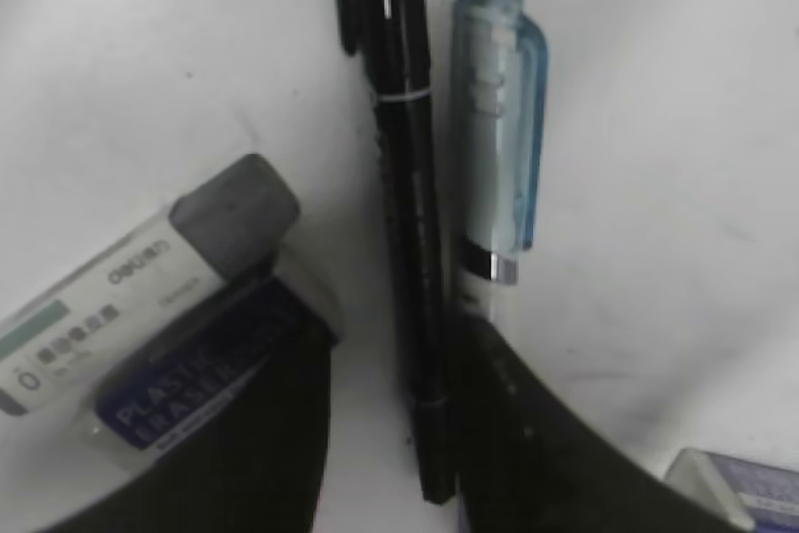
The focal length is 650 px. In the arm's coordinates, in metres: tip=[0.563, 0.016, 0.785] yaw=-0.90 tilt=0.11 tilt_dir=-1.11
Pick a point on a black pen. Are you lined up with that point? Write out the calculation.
Black pen: at (404, 232)
Where the gripper would land: (385, 345)
Gap right in the picture ≈ 0.002 m
Gap up in the picture ≈ 0.029 m
Picture right, in the arm's axes = (cos(yaw), sin(yaw)) = (cos(-0.90), sin(-0.90)) = (0.622, -0.783)
Picture up, in the arm's axes = (-sin(yaw), cos(yaw)) = (0.783, 0.622)
Move = gap right × picture right + gap up × picture up = 0.002 × (0.622, -0.783) + 0.029 × (0.783, 0.622) = (0.024, 0.016) m
Goal = tip + move = (0.563, 0.016) + (0.024, 0.016) = (0.587, 0.032) m
Length of the move = √(0.024² + 0.016²) = 0.029 m
Lined up (within 0.02 m)? 0.029 ≥ 0.02, so no
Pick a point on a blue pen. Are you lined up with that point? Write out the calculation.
Blue pen: at (496, 153)
Where the gripper would land: (385, 345)
Gap right in the picture ≈ 0.019 m
Gap up in the picture ≈ 0.041 m
Picture right, in the arm's axes = (cos(yaw), sin(yaw)) = (cos(-0.90), sin(-0.90)) = (0.622, -0.783)
Picture up, in the arm's axes = (-sin(yaw), cos(yaw)) = (0.783, 0.622)
Move = gap right × picture right + gap up × picture up = 0.019 × (0.622, -0.783) + 0.041 × (0.783, 0.622) = (0.044, 0.011) m
Goal = tip + move = (0.563, 0.016) + (0.044, 0.011) = (0.607, 0.027) m
Length of the move = √(0.044² + 0.011²) = 0.045 m
Lined up (within 0.02 m)? 0.045 ≥ 0.02, so no
